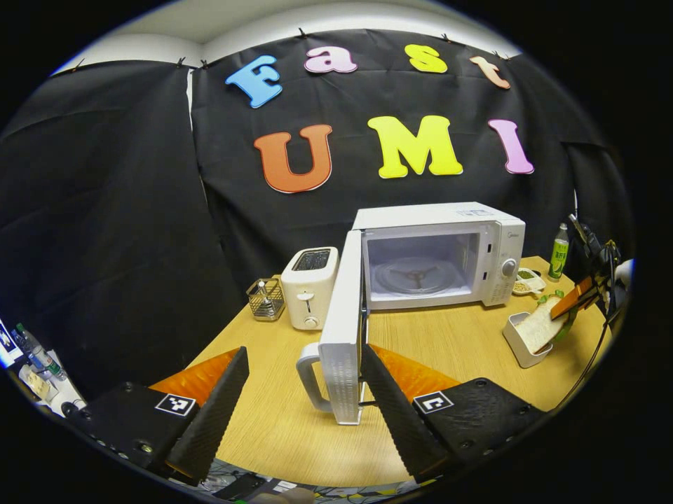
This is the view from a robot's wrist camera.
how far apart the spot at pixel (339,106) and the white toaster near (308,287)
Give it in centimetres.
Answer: 73.3 centimeters
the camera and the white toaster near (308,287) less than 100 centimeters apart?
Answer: yes
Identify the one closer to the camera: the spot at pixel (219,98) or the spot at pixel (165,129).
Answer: the spot at pixel (165,129)
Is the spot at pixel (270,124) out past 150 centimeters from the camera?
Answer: no
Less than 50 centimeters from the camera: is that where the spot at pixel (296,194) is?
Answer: no
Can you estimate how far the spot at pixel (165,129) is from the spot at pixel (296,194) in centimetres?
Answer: 60.4 centimeters
